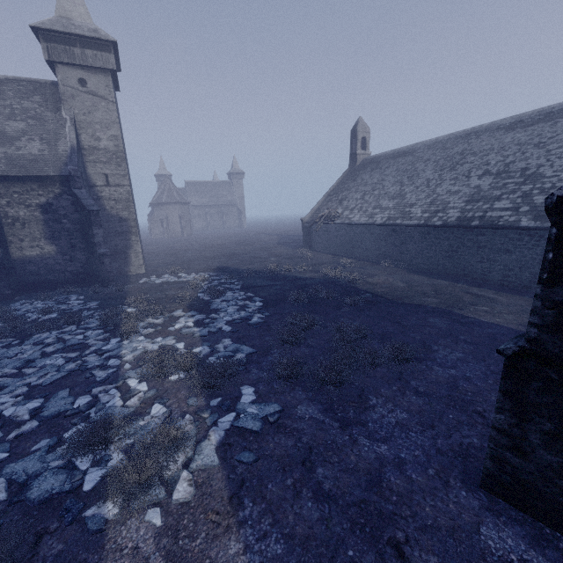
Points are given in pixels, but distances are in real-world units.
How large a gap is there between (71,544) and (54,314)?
12.1 meters

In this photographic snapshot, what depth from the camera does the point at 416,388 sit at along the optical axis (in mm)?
6449

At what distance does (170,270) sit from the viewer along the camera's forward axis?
21.2 m

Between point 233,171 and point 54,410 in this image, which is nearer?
point 54,410

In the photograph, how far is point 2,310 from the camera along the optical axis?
13500 millimetres

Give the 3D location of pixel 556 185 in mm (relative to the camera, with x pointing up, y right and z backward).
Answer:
(4336, 12375, -12672)

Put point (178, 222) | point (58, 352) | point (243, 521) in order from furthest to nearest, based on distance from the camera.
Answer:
point (178, 222), point (58, 352), point (243, 521)

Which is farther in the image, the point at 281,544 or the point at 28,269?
the point at 28,269

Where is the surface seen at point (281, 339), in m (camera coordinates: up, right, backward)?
(-1.87, -0.01, -9.00)

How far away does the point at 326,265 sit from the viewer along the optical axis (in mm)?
21156

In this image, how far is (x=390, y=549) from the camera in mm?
3459

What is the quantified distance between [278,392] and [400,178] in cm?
2121

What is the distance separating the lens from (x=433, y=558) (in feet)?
11.0

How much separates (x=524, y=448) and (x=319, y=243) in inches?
1003

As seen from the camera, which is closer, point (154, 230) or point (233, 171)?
point (154, 230)

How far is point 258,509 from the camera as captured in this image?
4.00m

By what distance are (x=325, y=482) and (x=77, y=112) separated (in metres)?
24.5

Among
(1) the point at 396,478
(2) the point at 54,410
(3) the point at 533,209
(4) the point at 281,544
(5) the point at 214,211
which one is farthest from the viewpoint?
(5) the point at 214,211

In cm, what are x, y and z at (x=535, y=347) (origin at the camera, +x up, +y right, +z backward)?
(-78, 302, -335)

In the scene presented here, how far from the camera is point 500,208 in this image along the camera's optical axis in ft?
45.6

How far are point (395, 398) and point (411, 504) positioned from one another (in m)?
2.38

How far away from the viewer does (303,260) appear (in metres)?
23.5

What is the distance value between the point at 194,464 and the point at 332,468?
2277 mm
